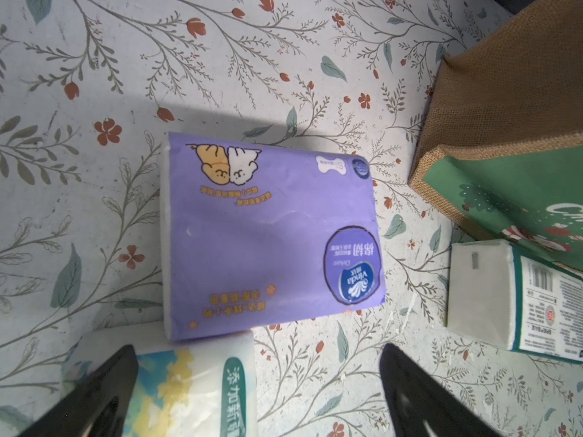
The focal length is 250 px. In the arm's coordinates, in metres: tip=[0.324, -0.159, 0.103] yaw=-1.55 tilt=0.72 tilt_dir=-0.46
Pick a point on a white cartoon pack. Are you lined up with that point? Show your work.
White cartoon pack: at (187, 389)
Spot straight below the gripper: (233, 334)
Error right in the image ~ -0.021 m
Error up in the image ~ -0.020 m
Image right, in the arm's axes = (cos(yaw), sin(yaw)) = (cos(-1.55), sin(-1.55)) = (0.021, -1.000)
Image up, in the arm's axes = (-sin(yaw), cos(yaw)) = (1.000, 0.021)
Move = error right * image right + error up * image up = -0.021 * (0.021, -1.000) + (-0.020) * (1.000, 0.021) = (-0.020, 0.021) m
Goal = tip + move = (0.324, -0.159) + (-0.020, 0.021) = (0.304, -0.138) m
Distance to move = sqrt((-0.020)**2 + 0.021**2) = 0.029 m
Lined up (within 0.02 m)? 0.029 >= 0.02, so no
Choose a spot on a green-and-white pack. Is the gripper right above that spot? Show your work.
Green-and-white pack: at (513, 298)
Spot straight below the gripper: (233, 334)
Error right in the image ~ 0.256 m
Error up in the image ~ 0.002 m
Image right, in the arm's axes = (cos(yaw), sin(yaw)) = (cos(-1.55), sin(-1.55)) = (0.021, -1.000)
Image up, in the arm's axes = (-sin(yaw), cos(yaw)) = (1.000, 0.021)
Move = error right * image right + error up * image up = 0.256 * (0.021, -1.000) + 0.002 * (1.000, 0.021) = (0.007, -0.256) m
Goal = tip + move = (0.324, -0.159) + (0.007, -0.256) = (0.331, -0.415) m
Distance to move = sqrt(0.007**2 + (-0.256)**2) = 0.256 m
Lined up (within 0.02 m)? 0.256 >= 0.02, so no
